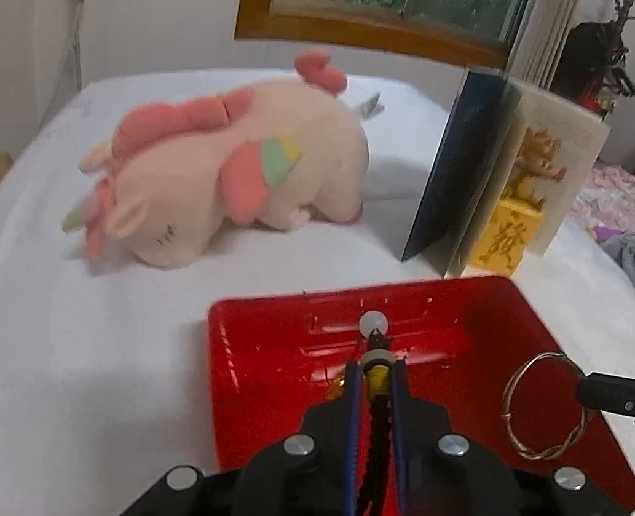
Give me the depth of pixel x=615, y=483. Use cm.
16.6 centimetres
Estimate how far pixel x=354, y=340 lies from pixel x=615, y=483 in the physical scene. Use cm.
24.1 centimetres
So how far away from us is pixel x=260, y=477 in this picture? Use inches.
2.5 inches
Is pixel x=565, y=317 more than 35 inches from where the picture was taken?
No
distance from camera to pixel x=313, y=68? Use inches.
13.8 inches
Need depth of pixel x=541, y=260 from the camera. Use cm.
44.7 centimetres
